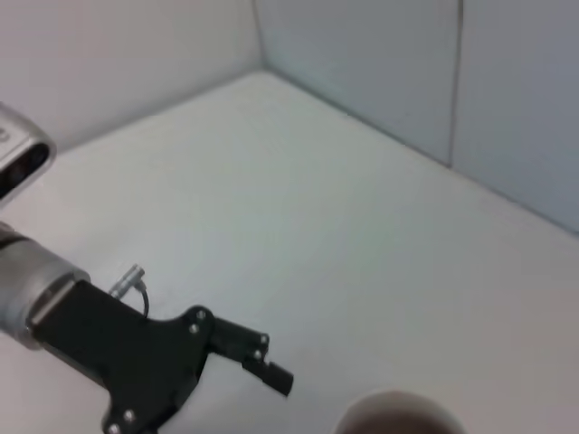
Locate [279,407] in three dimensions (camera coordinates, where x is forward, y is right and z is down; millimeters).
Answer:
(422, -12, 145)

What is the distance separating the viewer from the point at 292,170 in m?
0.66

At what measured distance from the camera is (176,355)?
32.7 cm

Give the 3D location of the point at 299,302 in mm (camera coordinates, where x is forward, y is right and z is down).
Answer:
(499, 4, 77)

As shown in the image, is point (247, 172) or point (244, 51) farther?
point (244, 51)

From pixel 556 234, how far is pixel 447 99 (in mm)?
175

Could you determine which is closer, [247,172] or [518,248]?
[518,248]

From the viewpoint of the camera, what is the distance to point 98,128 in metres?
0.78

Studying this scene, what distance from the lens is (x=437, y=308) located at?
0.47 m

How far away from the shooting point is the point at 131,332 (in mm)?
334

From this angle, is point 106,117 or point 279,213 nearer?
point 279,213

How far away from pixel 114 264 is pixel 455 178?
0.38 metres

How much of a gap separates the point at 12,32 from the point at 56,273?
0.45 meters

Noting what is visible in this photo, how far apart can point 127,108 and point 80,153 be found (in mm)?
94

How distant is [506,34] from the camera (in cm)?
47.8

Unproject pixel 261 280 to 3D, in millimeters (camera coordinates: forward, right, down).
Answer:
(525, -32, 60)

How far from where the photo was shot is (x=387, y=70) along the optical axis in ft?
2.08

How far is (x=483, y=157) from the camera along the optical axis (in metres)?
0.57

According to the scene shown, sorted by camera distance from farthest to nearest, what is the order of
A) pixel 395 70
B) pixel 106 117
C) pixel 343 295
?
pixel 106 117 → pixel 395 70 → pixel 343 295

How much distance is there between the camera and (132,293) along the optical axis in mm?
535

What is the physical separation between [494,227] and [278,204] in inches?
8.92

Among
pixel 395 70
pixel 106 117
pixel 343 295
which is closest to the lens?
pixel 343 295

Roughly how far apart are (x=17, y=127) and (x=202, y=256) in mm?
283
